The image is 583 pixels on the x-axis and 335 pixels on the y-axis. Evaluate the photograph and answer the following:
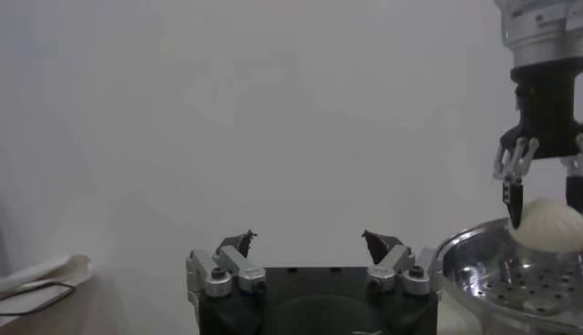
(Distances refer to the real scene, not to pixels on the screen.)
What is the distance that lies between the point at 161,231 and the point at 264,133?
299 mm

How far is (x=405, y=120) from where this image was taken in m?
0.61

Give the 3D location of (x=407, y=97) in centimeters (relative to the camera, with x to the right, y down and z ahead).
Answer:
(23.4, -14.4, 60.9)

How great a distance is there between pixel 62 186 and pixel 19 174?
0.09m

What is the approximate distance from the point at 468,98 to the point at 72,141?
2.688 feet

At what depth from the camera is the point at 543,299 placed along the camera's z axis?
363 mm

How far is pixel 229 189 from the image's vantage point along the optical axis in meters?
0.62

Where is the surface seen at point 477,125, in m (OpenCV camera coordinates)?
(0.379, -0.089, 0.609)

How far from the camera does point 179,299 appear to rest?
0.64 m

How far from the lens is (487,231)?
42.5 cm

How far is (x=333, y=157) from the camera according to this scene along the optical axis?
61.8cm

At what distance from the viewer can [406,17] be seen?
1.969ft

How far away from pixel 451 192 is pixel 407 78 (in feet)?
0.83

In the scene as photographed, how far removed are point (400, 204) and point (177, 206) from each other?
0.47 meters

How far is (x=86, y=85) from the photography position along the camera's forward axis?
1.990 feet

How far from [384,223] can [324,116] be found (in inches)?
10.09

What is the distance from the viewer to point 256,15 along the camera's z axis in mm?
602

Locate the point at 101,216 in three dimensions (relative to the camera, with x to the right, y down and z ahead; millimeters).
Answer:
(-402, 100, 624)
